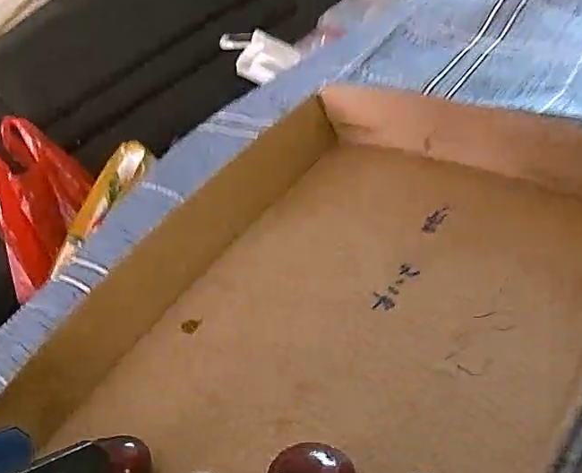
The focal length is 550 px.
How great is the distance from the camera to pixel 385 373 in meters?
0.21

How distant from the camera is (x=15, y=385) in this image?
23.1 centimetres

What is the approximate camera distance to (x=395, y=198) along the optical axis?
28.5 cm

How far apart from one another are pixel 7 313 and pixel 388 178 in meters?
0.99

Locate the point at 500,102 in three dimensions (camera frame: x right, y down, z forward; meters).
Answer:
(0.130, -0.089, 0.327)

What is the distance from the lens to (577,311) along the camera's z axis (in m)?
0.20

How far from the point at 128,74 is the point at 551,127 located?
3.239ft

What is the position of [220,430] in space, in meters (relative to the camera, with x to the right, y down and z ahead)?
(-0.029, 0.078, 0.214)

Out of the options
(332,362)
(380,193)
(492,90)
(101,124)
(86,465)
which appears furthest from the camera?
(101,124)

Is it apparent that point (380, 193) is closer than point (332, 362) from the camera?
No

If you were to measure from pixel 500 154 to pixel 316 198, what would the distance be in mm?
103

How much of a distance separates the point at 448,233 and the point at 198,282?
131 millimetres

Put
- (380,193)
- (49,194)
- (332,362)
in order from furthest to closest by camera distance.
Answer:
(49,194) → (380,193) → (332,362)

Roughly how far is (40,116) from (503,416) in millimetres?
1075

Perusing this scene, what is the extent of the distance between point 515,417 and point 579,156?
13.1 centimetres

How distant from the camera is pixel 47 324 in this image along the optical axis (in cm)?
28.7

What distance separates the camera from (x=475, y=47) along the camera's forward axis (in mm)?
390

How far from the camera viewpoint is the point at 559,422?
16.7cm

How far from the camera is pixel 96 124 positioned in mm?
1060

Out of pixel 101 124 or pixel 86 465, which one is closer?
pixel 86 465

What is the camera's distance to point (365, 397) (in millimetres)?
203

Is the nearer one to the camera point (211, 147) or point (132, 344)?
point (132, 344)

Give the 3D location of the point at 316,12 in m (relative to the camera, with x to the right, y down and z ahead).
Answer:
(0.053, -0.506, 1.163)
